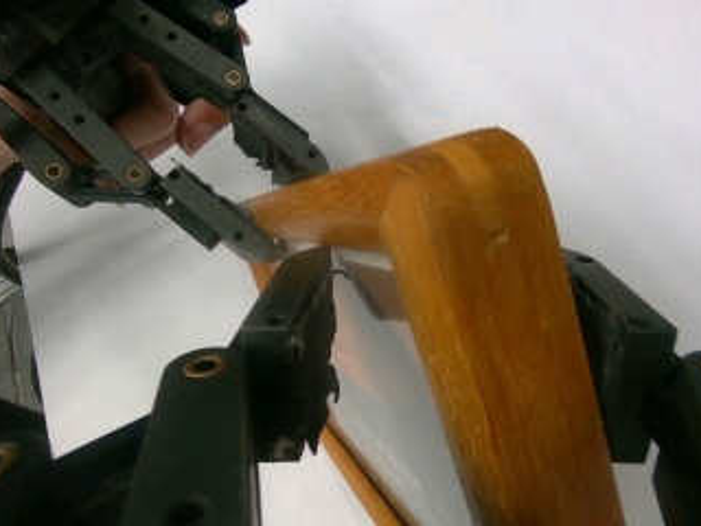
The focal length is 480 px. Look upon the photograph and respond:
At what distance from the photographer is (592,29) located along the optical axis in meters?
0.275

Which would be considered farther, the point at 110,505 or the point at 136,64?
the point at 136,64

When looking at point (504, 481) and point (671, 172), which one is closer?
point (504, 481)

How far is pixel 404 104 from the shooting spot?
0.303 m

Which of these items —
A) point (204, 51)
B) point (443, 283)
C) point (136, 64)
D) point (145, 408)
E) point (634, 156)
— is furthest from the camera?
point (145, 408)

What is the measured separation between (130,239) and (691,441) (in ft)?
1.135

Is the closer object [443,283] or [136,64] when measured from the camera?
[443,283]

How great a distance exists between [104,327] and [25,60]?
8.05 inches

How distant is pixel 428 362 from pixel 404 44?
1.005 ft

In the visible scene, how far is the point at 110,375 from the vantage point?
0.300 meters

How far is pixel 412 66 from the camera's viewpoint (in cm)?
31.3

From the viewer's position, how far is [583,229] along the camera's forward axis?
0.231 metres

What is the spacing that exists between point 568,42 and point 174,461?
0.311 meters

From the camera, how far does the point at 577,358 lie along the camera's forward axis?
0.066m

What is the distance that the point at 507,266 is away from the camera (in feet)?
0.204

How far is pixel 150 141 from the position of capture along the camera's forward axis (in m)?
0.215

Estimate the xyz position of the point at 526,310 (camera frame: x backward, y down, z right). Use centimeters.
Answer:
(-6.3, 0.6, 2.4)

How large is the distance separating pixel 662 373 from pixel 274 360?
59 millimetres

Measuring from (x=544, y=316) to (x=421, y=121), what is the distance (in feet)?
0.816

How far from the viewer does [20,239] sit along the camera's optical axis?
380 mm

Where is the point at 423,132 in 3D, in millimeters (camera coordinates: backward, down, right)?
(-288, -80, 45)

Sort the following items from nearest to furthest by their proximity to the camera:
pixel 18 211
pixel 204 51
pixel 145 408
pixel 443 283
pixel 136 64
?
pixel 443 283 → pixel 204 51 → pixel 136 64 → pixel 145 408 → pixel 18 211

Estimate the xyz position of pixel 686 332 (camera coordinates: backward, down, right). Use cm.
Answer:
(-19.7, 3.0, 14.7)
